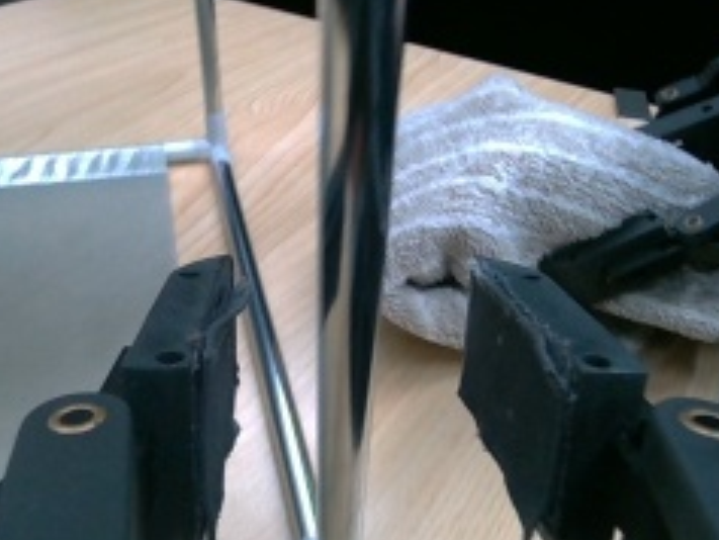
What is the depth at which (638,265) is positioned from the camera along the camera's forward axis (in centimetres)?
21.8

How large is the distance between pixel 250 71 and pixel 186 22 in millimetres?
124

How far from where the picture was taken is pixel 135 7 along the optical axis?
569 millimetres

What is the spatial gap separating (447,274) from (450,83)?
11.60 inches

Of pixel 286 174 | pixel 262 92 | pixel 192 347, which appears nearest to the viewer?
pixel 192 347

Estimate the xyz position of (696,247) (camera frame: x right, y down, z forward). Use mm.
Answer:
(102, -7, 212)

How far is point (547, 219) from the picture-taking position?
0.712 feet

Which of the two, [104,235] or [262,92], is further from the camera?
[262,92]

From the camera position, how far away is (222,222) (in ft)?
1.04

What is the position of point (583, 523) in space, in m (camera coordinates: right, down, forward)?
(0.026, 0.030, 0.080)

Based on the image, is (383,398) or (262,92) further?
(262,92)

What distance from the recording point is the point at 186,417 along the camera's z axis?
72 mm

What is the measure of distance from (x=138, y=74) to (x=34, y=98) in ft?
0.24

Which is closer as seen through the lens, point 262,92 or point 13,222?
point 13,222

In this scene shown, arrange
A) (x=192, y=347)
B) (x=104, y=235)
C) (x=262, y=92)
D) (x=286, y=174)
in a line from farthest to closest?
(x=262, y=92)
(x=286, y=174)
(x=104, y=235)
(x=192, y=347)

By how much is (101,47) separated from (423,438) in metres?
0.41

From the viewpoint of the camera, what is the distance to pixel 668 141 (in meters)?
0.24

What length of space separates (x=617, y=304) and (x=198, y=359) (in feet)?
0.62

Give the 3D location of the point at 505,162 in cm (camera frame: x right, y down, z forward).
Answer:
(4.5, -3.4, 21.1)

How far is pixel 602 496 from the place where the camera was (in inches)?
3.10

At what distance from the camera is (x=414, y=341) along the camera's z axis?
0.26 meters

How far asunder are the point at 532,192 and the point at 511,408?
135 millimetres

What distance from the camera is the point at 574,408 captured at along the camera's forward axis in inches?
2.97
